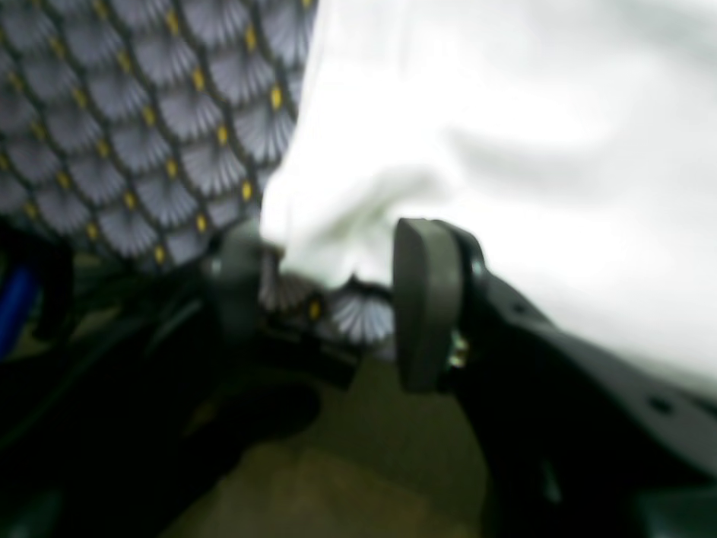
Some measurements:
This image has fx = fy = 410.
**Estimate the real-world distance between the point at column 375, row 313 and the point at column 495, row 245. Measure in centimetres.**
It comes to 5.4 cm.

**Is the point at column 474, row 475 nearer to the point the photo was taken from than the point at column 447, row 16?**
no

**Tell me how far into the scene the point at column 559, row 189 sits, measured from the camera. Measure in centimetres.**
Somewhere near 15.4 cm.

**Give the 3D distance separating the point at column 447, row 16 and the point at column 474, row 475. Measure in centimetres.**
97.7 cm

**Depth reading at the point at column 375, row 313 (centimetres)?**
Maybe 17.2 cm.

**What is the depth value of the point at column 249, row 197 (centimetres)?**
The point at column 249, row 197 sits about 17.6 cm away.

